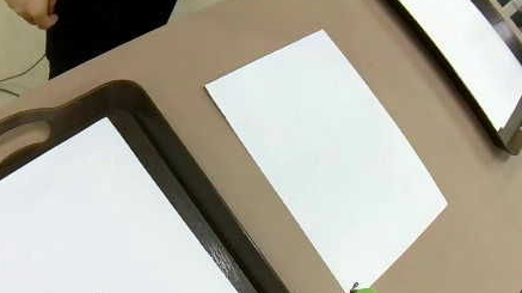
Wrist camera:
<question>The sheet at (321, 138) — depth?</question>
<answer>50.6 cm</answer>
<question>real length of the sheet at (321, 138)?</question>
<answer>29.7 cm</answer>
